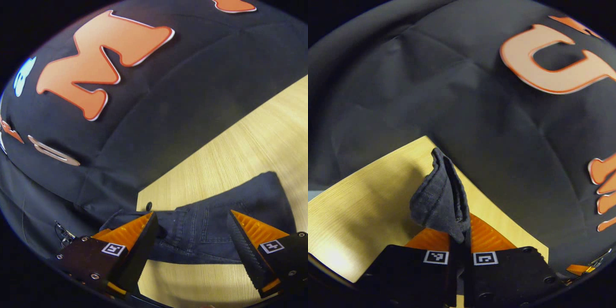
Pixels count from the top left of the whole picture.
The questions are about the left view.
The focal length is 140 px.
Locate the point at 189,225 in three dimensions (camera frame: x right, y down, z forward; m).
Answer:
(0.077, 0.202, 0.288)

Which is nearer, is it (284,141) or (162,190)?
(284,141)

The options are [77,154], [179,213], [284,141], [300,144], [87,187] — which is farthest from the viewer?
[87,187]

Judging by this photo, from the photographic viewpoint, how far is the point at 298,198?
134 millimetres

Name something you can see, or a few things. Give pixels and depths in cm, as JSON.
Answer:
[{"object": "folded waist", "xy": [205, 231], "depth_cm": 24.7}]

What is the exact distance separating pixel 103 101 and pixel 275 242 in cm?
45.0

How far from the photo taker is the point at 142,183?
668 millimetres

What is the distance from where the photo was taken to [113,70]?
283mm

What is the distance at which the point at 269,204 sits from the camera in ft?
0.549

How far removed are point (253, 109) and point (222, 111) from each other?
0.399ft

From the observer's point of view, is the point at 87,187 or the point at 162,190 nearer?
the point at 162,190

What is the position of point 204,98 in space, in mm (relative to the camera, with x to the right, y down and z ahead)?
(135, -184, 341)

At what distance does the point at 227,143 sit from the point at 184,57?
322 millimetres

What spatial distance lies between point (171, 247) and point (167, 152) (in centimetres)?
36.4

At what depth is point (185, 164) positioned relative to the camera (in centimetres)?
52.6

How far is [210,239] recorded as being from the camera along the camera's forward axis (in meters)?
0.223

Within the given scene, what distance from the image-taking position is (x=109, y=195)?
742 mm

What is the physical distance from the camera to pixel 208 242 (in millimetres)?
221
